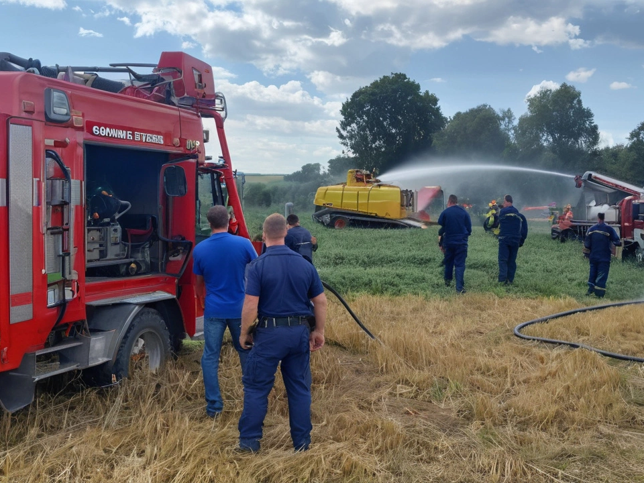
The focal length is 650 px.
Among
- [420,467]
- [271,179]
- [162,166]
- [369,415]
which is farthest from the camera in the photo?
[271,179]

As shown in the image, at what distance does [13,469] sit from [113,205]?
259cm

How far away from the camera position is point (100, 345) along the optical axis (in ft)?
18.0

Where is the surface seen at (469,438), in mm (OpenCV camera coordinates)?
(1110, 1478, 4876)

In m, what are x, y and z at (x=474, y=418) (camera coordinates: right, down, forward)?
(1.24, 1.45, 5.30)

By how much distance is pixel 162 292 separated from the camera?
640 cm

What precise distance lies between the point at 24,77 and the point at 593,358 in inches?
229

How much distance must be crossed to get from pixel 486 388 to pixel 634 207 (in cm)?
1180

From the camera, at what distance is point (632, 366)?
690 cm

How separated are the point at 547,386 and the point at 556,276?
8.28m

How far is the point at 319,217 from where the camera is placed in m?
27.4

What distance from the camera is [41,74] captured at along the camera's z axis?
598 cm

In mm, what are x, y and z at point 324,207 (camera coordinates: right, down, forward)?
(96, -1432, 27334)

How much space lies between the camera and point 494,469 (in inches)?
169

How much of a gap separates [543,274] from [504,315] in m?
4.70

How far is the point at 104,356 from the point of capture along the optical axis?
5.47 metres

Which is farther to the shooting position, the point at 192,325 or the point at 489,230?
the point at 489,230

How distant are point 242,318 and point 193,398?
1764 mm

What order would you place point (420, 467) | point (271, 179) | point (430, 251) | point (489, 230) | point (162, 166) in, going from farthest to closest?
point (271, 179)
point (489, 230)
point (430, 251)
point (162, 166)
point (420, 467)

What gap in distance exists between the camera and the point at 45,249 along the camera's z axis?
16.0 feet

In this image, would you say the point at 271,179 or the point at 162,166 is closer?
the point at 162,166

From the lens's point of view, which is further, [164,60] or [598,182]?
[598,182]

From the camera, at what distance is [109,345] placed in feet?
18.1
